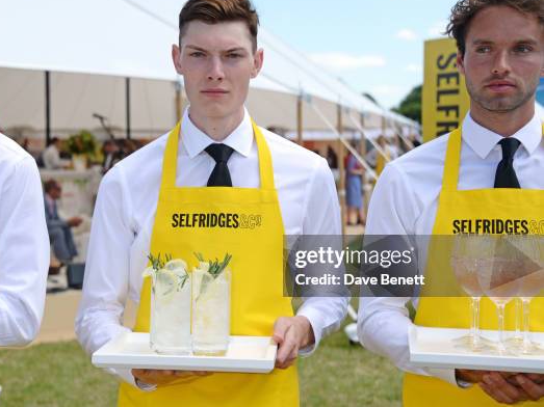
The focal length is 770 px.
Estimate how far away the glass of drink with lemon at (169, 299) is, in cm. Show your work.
Edges: (168, 258), (169, 354)
True size ≈ 21.5 cm
Apparent size = √((169 − 168)² + (354 − 258)²) = 96 px
Distance = focal length × true size / apparent size = 770 × 21.5 / 96 = 172.4 cm
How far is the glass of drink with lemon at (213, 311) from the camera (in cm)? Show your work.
Edges: (212, 259), (211, 356)
True size ≈ 21.7 cm
Apparent size = √((212 − 211)² + (356 − 259)²) = 97 px
Distance = focal length × true size / apparent size = 770 × 21.7 / 97 = 172.3 cm
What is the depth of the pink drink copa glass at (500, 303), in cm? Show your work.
Edges: (499, 238), (499, 354)
True size ≈ 23.9 cm
Apparent size = 354 − 238 = 116 px
Distance = focal length × true size / apparent size = 770 × 23.9 / 116 = 158.6 cm
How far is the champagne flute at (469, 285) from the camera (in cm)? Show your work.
Edges: (465, 234), (469, 350)
True size ≈ 24.6 cm
Apparent size = √((469 − 465)² + (350 − 234)²) = 116 px
Distance = focal length × true size / apparent size = 770 × 24.6 / 116 = 163.3 cm
